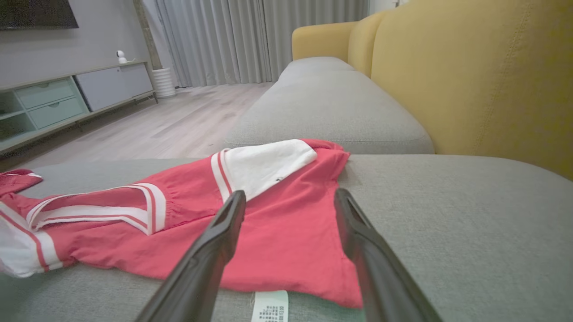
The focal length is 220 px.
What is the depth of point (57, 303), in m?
0.172
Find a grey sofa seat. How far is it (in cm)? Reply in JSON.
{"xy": [470, 213], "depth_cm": 22.7}
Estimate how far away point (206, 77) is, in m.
3.605
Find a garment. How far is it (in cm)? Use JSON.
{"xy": [128, 227], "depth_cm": 22.7}
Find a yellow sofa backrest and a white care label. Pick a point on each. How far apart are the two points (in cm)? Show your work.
Yellow sofa backrest: at (472, 56), depth ≈ 43.5 cm
White care label: at (271, 301), depth ≈ 16.3 cm
Offset in the image plane ≈ 52.1 cm
Depth offset = 43.5 − 16.3 = 27.2 cm
Distance = √(offset in the image plane² + depth offset²) = √(52.1² + 27.2²) = 58.8 cm
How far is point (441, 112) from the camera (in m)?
0.545
